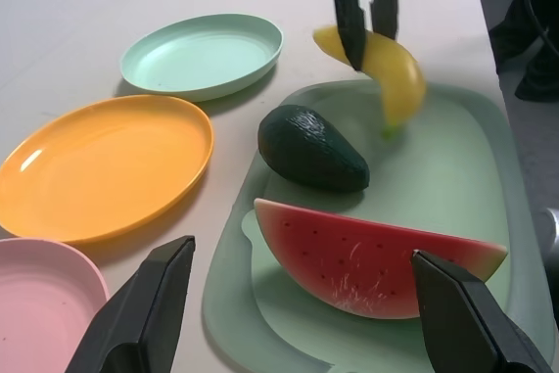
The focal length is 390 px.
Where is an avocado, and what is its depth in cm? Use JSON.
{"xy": [302, 147], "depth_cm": 29.0}
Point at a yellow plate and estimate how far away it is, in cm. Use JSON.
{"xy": [96, 173], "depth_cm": 36.8}
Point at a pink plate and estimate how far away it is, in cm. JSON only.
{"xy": [32, 294], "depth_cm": 27.9}
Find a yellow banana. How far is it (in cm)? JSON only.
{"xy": [390, 64], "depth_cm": 31.7}
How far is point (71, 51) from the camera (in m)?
0.543
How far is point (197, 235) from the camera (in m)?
0.305
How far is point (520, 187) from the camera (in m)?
0.291
